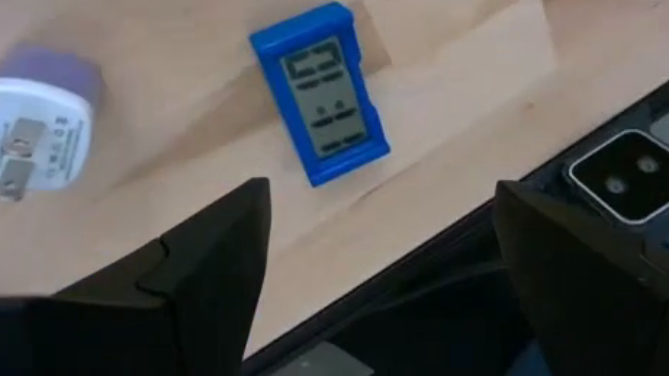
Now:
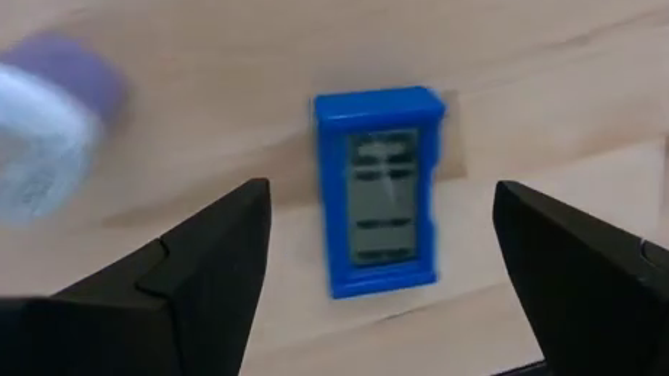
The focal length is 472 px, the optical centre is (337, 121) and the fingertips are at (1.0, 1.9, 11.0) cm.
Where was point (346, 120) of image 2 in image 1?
[278, 47]
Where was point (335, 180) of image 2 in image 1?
[285, 96]
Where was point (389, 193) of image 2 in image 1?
[330, 94]
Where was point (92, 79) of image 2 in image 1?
[71, 72]
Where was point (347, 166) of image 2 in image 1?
[290, 82]
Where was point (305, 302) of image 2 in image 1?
[296, 200]
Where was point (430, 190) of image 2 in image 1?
[363, 82]
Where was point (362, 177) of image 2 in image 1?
[303, 87]
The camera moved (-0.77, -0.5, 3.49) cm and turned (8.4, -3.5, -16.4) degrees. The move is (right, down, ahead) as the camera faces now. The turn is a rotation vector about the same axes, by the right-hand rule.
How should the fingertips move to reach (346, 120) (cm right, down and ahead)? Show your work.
In image 1: (278, 47)
Lens distortion: small
Corrected for the turn = (278, 47) rotated by (-8.4, 3.5, 16.4) degrees = (320, 107)
Parallax in x = 320 - 346 = -26 px
Pixels from centre = 320 - 337 = -17 px
Depth = (focal length * move right - pixels from centre * move ahead) / parallax = (472 * (-0.77) - (-17) * 3.49) / (-26) = (-363.44 - (-59.33)) / (-26) = -304.11 / (-26) = 11.7 cm
Right of the camera = (x - centre x) * depth / focal length = (346 - 337) * 11.7 / 472 = 0.2 cm
Down from the camera = (y - centre y) * depth / focal length = (120 - 121) * 11.7 / 472 = 0.0 cm
From the fingertips = (right, down, depth) - fingertips = (0.2, 0.0, 11.7) - (1.0, 1.9, 11.0) = (-0.8, -1.9, 0.7) cm
Would closing now pinch that exact spot? maybe
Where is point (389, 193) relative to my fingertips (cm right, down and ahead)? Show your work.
In image 1: (330, 94)
Lens distortion: small
Corrected for the turn = (330, 94) rotated by (-8.4, 3.5, 16.4) degrees = (357, 166)
Parallax in x = 357 - 389 = -32 px
Pixels from centre = 357 - 337 = 20 px
Depth = (focal length * move right - pixels from centre * move ahead) / parallax = (472 * (-0.77) - 20 * 3.49) / (-32) = (-363.44 - 69.8) / (-32) = -433.24 / (-32) = 13.5 cm
Right of the camera = (x - centre x) * depth / focal length = (389 - 337) * 13.5 / 472 = 1.5 cm
Down from the camera = (y - centre y) * depth / focal length = (193 - 121) * 13.5 / 472 = 2.1 cm
From the fingertips = (right, down, depth) - fingertips = (1.5, 2.1, 13.5) - (1.0, 1.9, 11.0) = (0.5, 0.2, 2.5) cm
Would closing now pinch that exact spot? no
